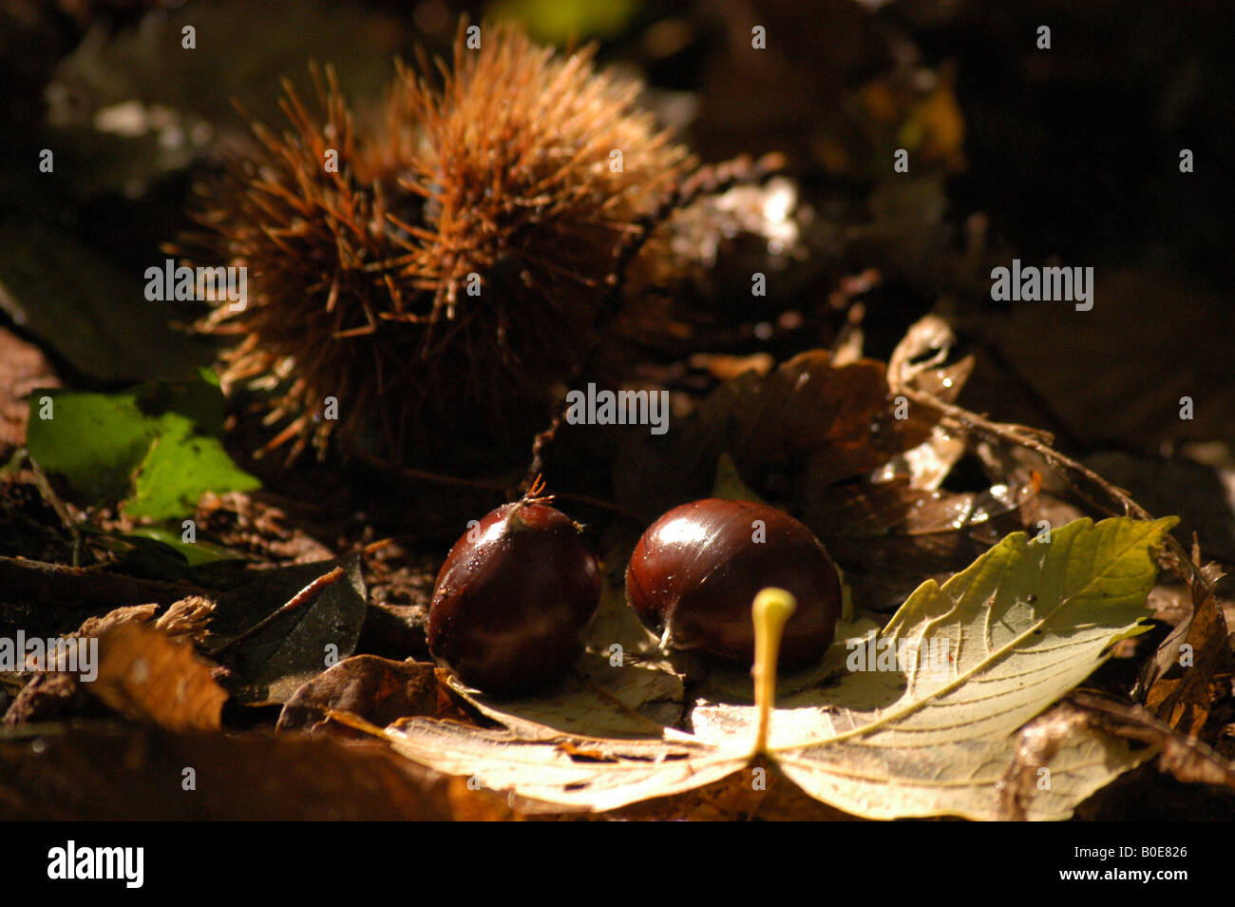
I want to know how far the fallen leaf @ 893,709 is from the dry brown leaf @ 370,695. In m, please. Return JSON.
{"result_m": 0.066}
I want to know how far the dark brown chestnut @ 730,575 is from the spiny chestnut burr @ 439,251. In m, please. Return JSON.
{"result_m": 0.074}
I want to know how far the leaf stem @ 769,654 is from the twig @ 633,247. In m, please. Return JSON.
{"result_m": 0.086}
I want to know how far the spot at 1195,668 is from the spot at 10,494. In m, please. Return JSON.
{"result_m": 0.170}
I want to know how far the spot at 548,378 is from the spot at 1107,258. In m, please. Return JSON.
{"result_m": 0.145}
